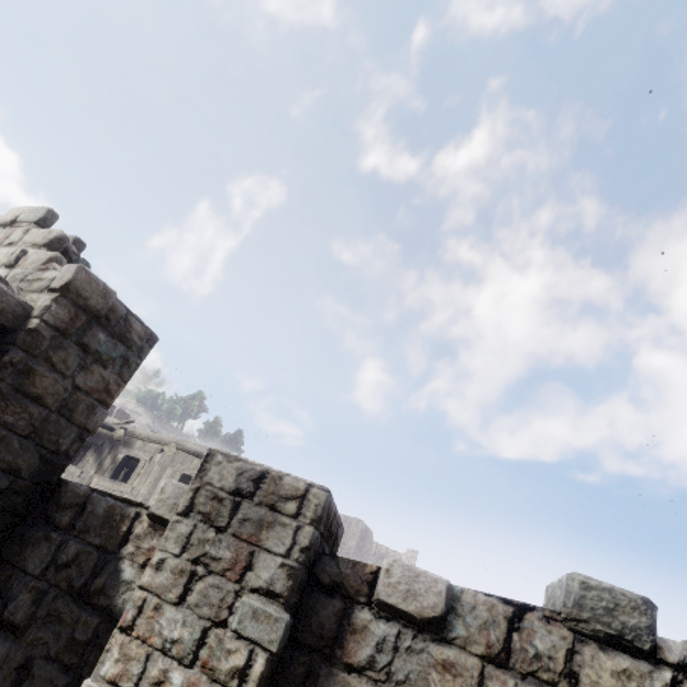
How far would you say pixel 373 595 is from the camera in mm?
3990

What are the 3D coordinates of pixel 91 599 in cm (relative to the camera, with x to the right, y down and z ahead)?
(-233, 238, 422)

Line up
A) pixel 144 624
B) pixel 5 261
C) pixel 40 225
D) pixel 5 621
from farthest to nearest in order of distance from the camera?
pixel 40 225, pixel 5 261, pixel 5 621, pixel 144 624

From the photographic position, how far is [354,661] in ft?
12.2

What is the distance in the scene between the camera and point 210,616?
12.0 ft

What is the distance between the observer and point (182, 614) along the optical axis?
12.1 feet

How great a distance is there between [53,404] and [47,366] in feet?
1.36

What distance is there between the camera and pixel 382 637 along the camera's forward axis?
3794mm

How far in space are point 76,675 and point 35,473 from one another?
2042 millimetres

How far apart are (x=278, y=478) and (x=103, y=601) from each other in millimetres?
1964

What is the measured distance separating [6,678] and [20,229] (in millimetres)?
6071

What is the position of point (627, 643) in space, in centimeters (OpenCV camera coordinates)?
(215, 229, 356)

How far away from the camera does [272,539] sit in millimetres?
3980

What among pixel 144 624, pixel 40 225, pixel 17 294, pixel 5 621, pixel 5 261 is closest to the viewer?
pixel 144 624

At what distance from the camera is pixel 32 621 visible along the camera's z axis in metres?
4.17

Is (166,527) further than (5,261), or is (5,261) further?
(5,261)

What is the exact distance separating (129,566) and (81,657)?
80 centimetres

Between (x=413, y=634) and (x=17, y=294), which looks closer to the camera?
(x=413, y=634)

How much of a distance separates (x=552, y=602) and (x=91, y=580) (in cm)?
420

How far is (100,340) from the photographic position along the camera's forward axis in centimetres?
551

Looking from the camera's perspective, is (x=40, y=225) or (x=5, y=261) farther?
(x=40, y=225)

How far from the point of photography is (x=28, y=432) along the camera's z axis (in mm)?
4839

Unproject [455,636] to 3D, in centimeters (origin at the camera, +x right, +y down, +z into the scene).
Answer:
(90, 237, 375)
